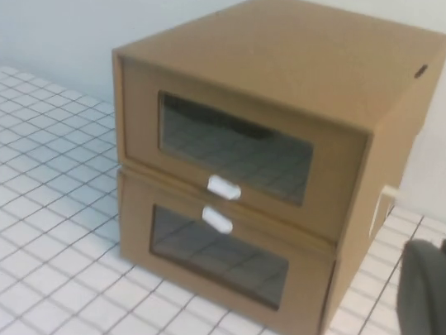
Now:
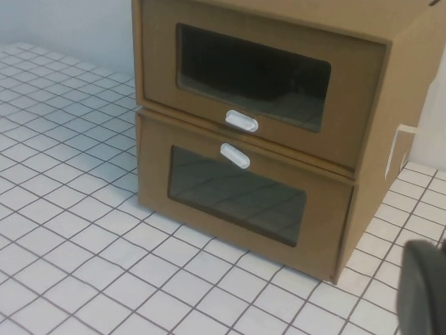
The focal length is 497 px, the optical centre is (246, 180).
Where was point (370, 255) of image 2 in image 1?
[353, 314]
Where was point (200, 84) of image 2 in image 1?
[183, 148]
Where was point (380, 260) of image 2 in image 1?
[363, 320]
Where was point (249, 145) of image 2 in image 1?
[232, 211]
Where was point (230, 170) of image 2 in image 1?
[212, 232]
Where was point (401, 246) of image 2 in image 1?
[385, 303]
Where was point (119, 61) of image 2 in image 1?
[105, 91]
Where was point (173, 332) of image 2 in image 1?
out of view
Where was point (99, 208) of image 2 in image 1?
[79, 261]
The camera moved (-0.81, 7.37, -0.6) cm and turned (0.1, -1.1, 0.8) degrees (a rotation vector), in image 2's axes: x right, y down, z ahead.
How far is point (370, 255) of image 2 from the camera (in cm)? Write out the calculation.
Match in image 1: (353, 314)
Lens distortion: small
With the camera's turn undone = (353, 314) rotated by (-0.1, 1.1, -0.8) degrees = (365, 314)
Parallax in y = 314 - 255 = 59 px
Pixels from centre = 314 - 180 = 134 px
Depth = (focal length * move down - pixels from centre * move ahead) / parallax = (497 * 7.37 - 134 * (-0.6)) / 59 = (3662.89 - (-80.4)) / 59 = 3743.29 / 59 = 63.4 cm
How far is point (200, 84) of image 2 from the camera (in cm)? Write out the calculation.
Match in image 1: (183, 148)
Lens distortion: small
With the camera's turn undone = (183, 148) rotated by (-0.1, 1.1, -0.8) degrees = (192, 150)
Parallax in y = 150 - 84 = 66 px
Pixels from centre = 150 - 180 = -30 px
Depth = (focal length * move down - pixels from centre * move ahead) / parallax = (497 * 7.37 - (-30) * (-0.6)) / 66 = (3662.89 - 18) / 66 = 3644.89 / 66 = 55.2 cm
